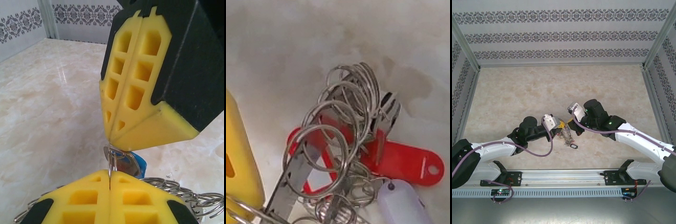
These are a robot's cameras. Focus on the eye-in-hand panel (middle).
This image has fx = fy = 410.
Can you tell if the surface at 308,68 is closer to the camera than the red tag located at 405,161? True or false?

False

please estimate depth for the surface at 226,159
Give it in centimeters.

10.0 centimeters

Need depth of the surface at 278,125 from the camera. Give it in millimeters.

276 millimeters

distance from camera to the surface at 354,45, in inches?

11.5 inches

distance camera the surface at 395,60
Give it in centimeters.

28.3 centimeters

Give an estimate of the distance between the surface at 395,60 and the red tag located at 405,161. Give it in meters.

0.076 meters

